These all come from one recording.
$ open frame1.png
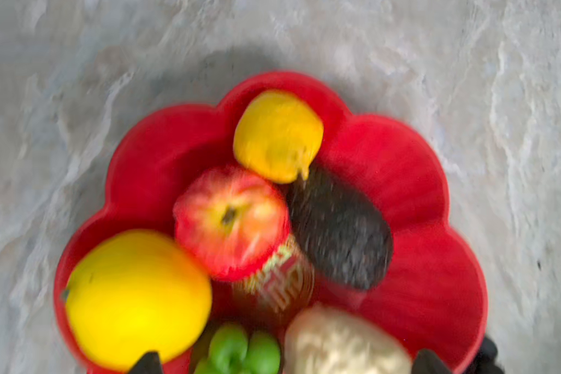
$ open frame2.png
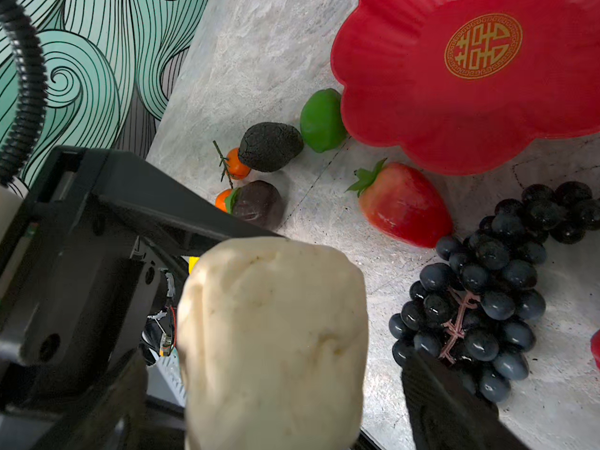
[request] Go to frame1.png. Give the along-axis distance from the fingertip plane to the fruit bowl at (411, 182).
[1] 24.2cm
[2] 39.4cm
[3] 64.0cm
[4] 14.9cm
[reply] [4]
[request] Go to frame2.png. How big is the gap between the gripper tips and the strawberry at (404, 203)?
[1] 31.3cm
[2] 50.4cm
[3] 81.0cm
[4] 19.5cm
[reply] [4]
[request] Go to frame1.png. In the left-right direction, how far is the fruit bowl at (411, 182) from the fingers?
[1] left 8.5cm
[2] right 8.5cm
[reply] [2]
